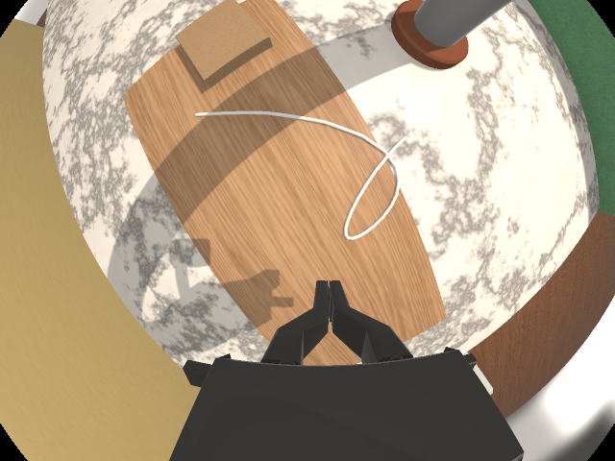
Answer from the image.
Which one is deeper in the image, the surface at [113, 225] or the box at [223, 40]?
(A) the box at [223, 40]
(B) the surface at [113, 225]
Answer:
(B) the surface at [113, 225]
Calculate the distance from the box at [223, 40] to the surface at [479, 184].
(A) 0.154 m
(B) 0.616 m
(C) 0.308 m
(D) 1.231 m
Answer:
(C) 0.308 m
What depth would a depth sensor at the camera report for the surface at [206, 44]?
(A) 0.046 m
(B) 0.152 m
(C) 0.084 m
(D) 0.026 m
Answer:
(B) 0.152 m
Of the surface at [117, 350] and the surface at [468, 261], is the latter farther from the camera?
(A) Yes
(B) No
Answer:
(B) No
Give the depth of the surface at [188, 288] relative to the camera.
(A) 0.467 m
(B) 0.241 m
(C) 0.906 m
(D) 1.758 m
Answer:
(B) 0.241 m
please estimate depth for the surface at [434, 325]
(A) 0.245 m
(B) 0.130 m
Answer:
(A) 0.245 m
